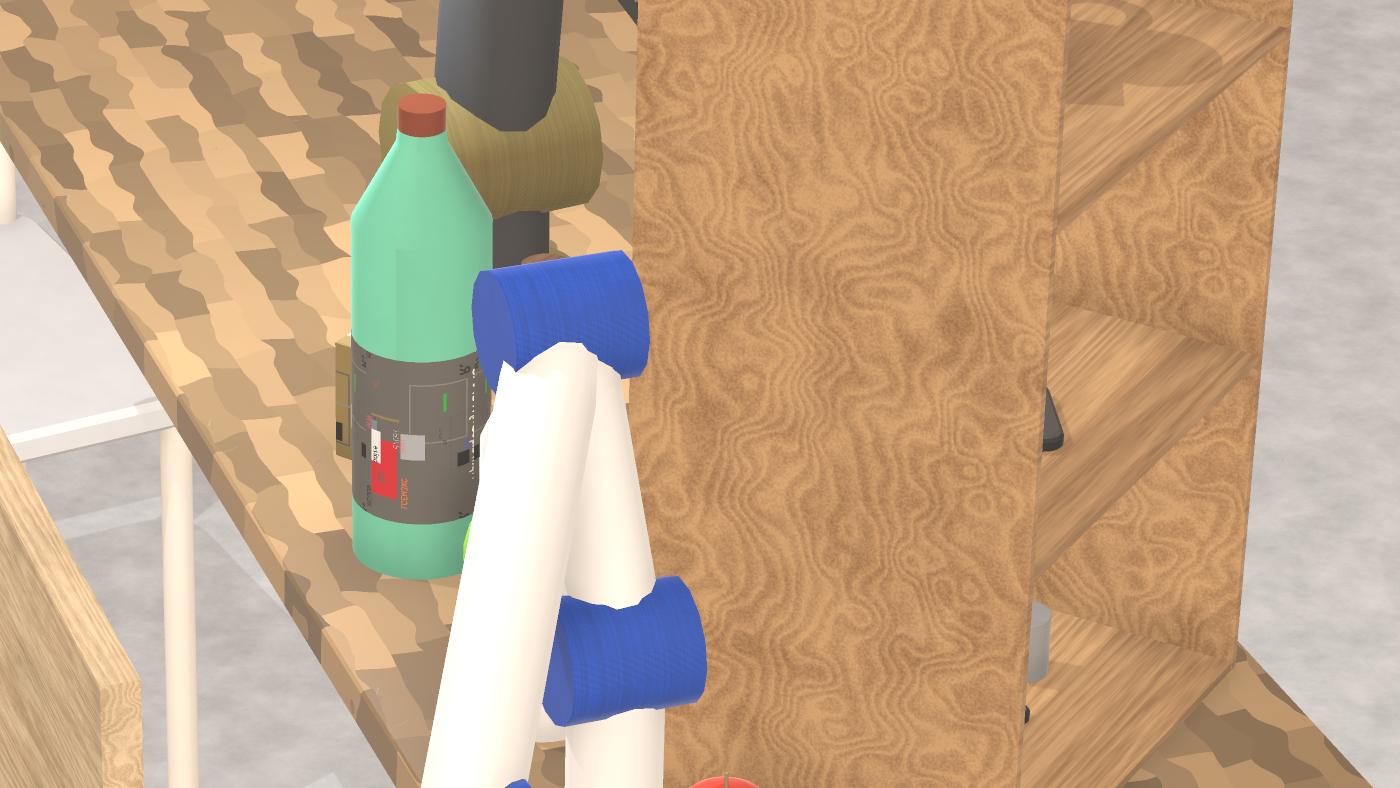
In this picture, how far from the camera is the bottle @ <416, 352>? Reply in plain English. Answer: I'd say 3.19 m.
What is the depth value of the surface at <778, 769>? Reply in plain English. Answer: Somewhere near 2.98 m.
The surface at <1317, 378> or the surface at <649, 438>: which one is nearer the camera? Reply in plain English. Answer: Should be the surface at <649, 438>.
